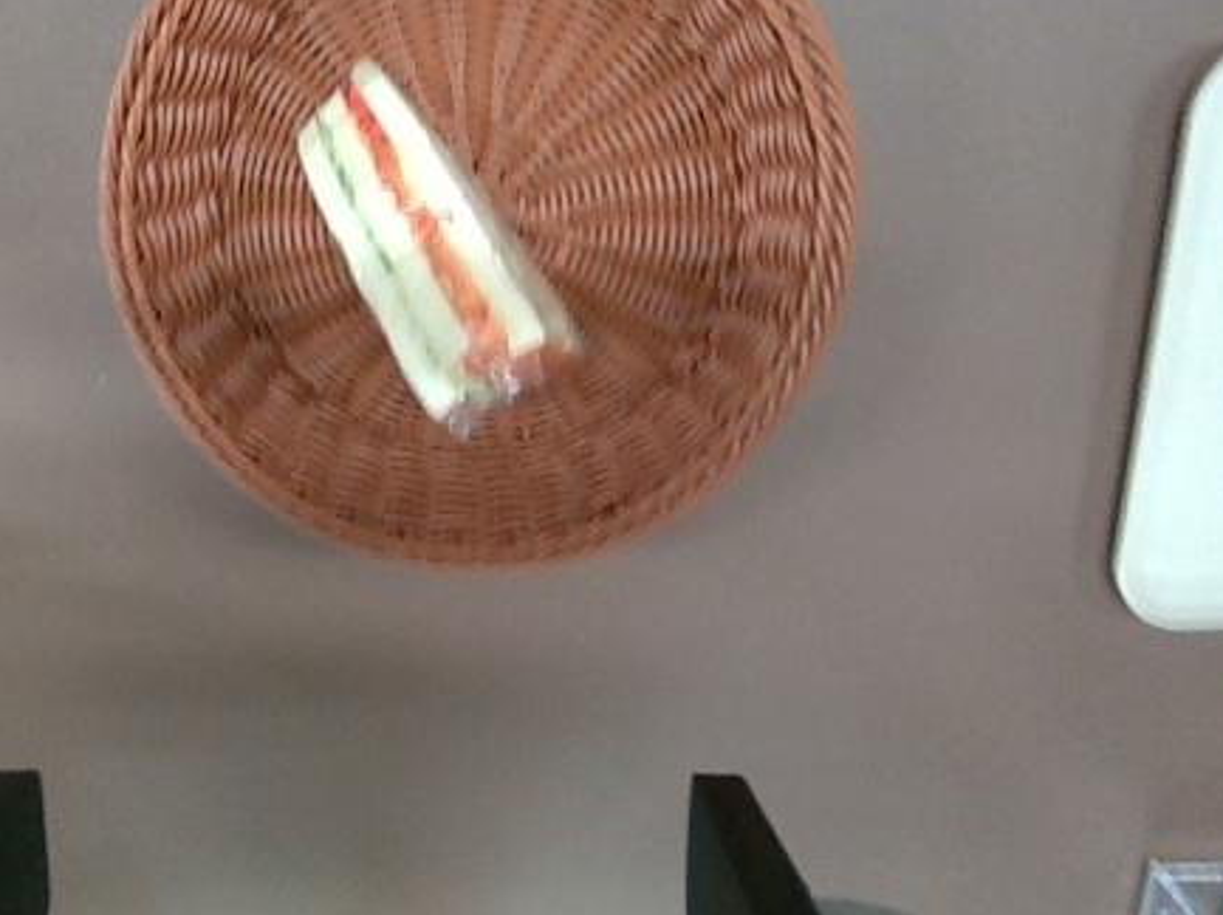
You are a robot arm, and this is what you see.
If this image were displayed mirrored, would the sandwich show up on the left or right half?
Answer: right
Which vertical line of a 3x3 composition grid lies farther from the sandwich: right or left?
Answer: right
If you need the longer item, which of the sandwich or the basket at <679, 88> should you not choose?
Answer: the sandwich
